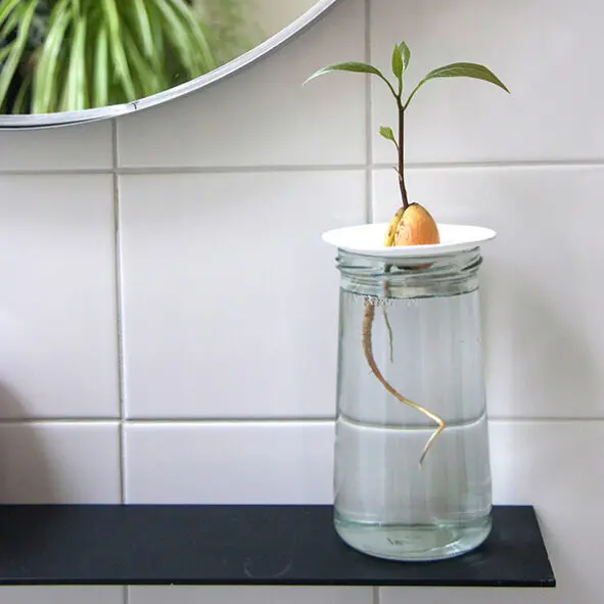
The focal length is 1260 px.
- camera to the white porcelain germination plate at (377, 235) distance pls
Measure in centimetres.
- Maybe 75.7 centimetres.
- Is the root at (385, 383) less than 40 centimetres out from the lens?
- no
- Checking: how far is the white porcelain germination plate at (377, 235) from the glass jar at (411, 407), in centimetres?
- ~10.6 centimetres
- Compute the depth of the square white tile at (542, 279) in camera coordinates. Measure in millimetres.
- 784 millimetres or so.
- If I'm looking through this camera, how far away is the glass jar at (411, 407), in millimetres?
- Somewhere near 726 millimetres.
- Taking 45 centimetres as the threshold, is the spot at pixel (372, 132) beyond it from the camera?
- yes
